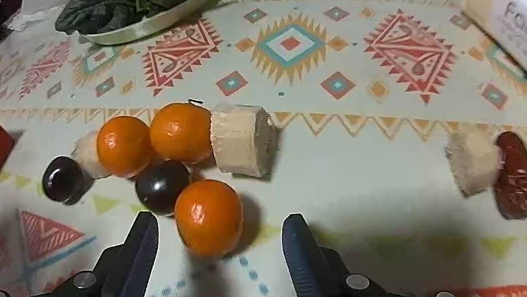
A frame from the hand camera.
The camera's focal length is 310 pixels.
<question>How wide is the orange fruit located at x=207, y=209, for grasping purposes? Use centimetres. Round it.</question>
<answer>3 centimetres.</answer>
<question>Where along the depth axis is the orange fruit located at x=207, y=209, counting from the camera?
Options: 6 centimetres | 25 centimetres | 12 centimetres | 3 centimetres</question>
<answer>12 centimetres</answer>
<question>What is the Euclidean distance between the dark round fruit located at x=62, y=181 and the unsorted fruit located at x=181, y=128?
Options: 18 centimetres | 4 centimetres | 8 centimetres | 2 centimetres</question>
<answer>8 centimetres</answer>
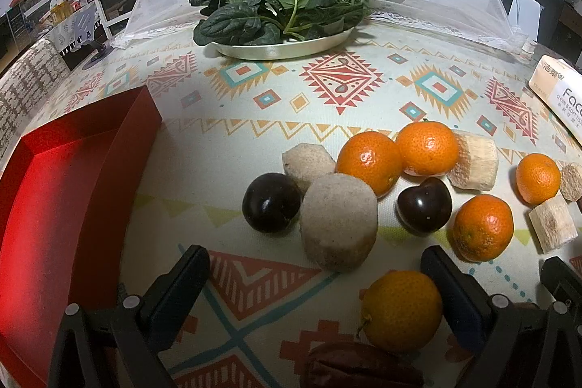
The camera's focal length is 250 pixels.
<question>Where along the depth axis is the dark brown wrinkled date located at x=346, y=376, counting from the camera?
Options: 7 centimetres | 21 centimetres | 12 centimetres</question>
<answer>7 centimetres</answer>
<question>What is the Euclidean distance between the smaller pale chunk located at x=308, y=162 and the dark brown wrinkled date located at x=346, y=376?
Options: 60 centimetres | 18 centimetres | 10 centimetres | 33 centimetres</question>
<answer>10 centimetres</answer>
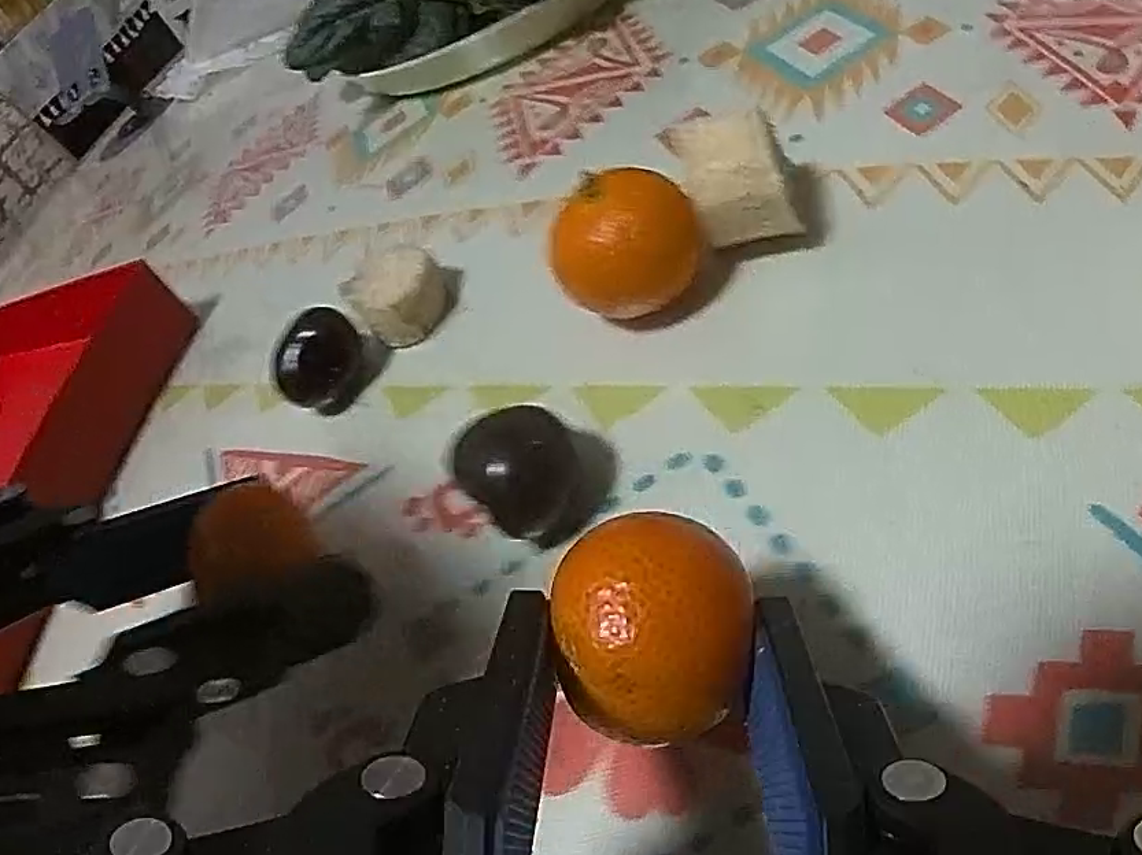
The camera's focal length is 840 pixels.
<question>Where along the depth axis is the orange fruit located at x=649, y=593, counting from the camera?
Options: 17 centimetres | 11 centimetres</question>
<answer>11 centimetres</answer>
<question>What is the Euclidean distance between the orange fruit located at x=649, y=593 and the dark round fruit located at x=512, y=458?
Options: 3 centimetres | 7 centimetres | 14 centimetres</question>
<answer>7 centimetres</answer>
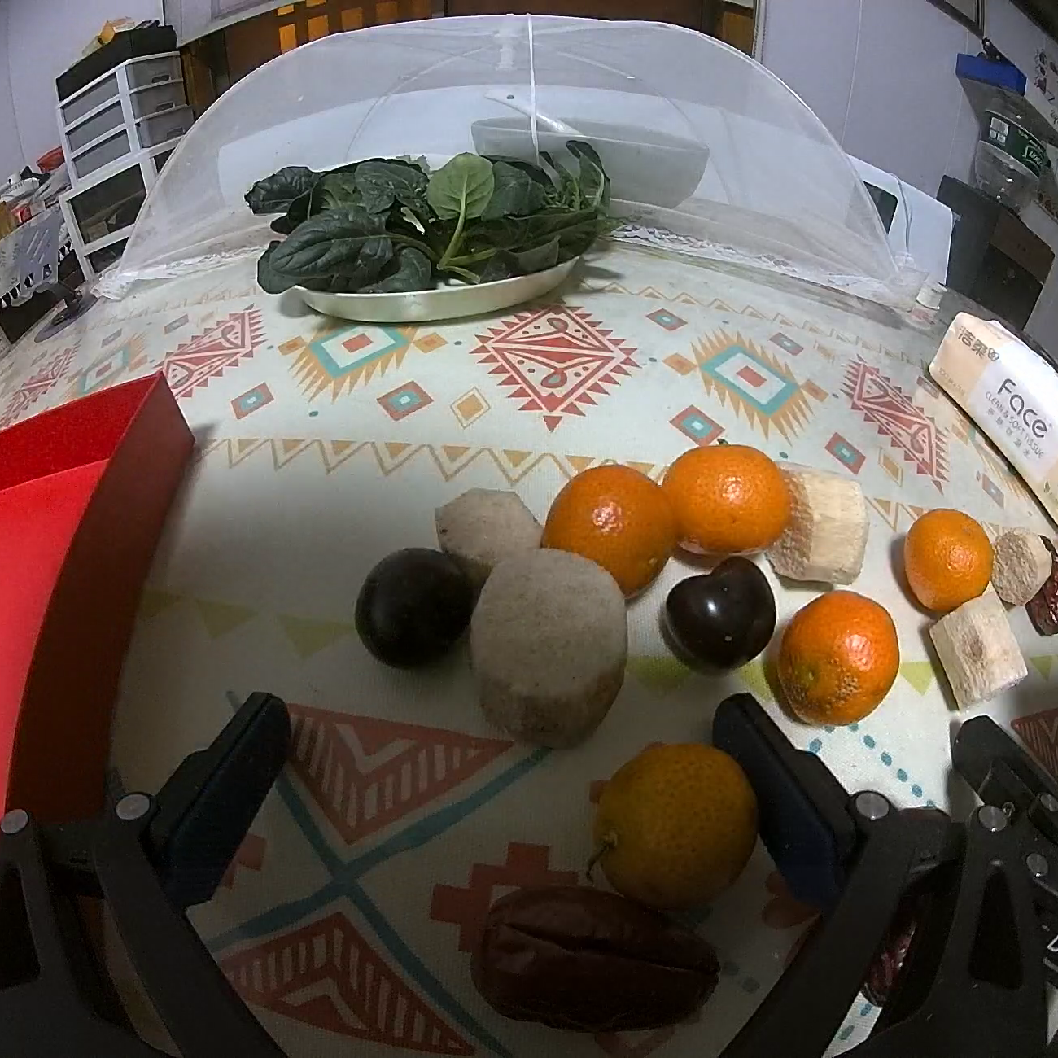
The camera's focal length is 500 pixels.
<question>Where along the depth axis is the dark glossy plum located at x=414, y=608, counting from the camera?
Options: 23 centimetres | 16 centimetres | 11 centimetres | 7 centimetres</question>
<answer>11 centimetres</answer>
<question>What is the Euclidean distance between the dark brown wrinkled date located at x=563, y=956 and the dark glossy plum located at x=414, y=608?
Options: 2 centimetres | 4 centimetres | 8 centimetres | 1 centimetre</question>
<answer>8 centimetres</answer>
